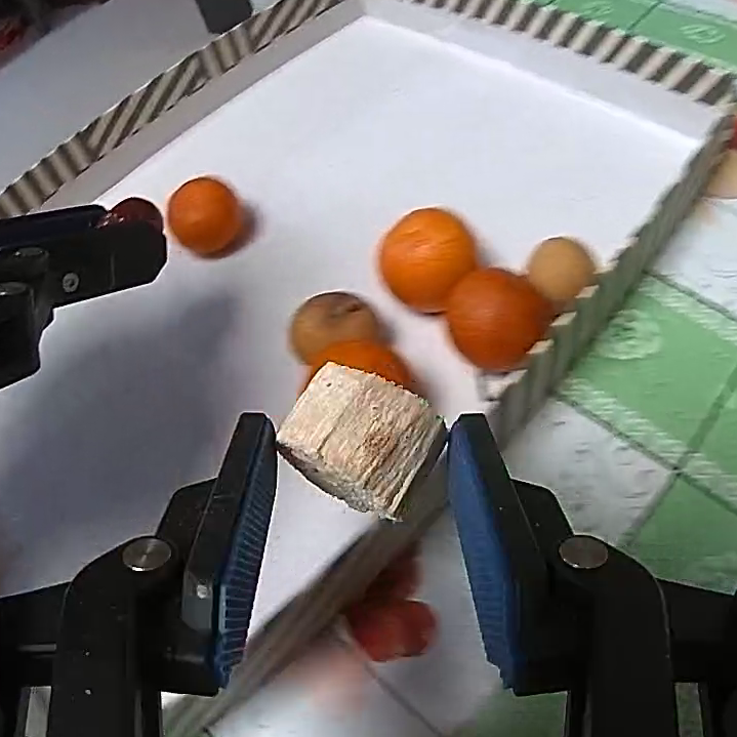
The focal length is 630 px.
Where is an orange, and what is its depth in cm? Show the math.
Location: (427, 251)
Edge pixels: (396, 296), (456, 216)
Span in the image = sqrt((456 - 396)^2 + (296 - 216)^2) = 100 px
Real span: about 3.1 cm
Distance = focal length * real span / span in the image = 630 * 3.1 / 100 = 19.5 cm
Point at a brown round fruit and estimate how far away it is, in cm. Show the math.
Location: (331, 316)
Edge pixels: (289, 336), (371, 310)
Span in the image = sqrt((371 - 289)^2 + (336 - 310)^2) = 86 px
Real span: about 2.6 cm
Distance = focal length * real span / span in the image = 630 * 2.6 / 86 = 19.0 cm
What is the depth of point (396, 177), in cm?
25.9
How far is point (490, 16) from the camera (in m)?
0.29
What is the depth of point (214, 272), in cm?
24.6
